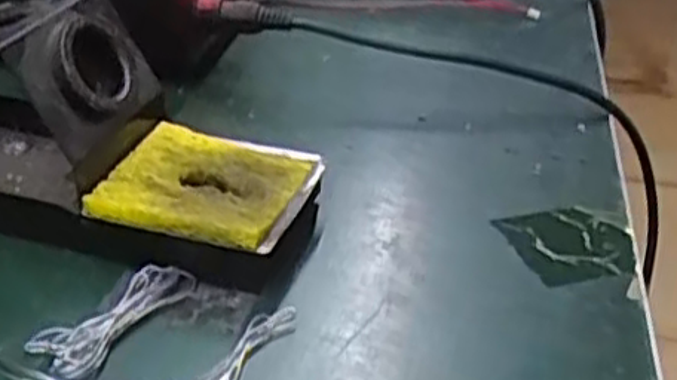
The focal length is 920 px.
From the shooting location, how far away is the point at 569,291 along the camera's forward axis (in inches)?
12.80

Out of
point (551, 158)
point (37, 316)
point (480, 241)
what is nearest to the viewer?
point (37, 316)

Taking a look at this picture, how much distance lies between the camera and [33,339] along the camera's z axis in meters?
0.29

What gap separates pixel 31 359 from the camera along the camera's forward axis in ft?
0.92

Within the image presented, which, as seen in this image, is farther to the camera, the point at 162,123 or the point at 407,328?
the point at 162,123

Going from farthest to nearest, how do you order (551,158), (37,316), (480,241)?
1. (551,158)
2. (480,241)
3. (37,316)

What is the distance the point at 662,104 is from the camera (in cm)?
222.4

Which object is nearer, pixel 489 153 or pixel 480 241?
pixel 480 241

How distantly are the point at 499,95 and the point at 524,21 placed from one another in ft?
0.39

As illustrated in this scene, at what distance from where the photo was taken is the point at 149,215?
31.0 cm

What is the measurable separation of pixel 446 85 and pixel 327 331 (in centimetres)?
17.4

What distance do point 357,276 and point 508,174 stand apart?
0.10 meters

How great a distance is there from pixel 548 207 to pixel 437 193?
44mm

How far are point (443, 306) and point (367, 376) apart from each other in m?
0.04

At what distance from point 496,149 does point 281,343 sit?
0.16 metres

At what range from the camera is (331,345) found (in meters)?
0.30

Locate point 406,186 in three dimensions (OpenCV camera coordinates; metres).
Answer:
(0.028, -0.002, 0.380)

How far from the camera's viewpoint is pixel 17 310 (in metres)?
0.30

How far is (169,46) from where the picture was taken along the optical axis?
451mm

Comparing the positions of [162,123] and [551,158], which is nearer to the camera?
[162,123]

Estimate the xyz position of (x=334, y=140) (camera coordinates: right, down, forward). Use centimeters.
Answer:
(-0.2, -2.3, 41.5)

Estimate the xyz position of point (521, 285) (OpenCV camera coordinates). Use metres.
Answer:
(0.065, 0.034, 0.328)

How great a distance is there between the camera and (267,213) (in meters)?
0.32
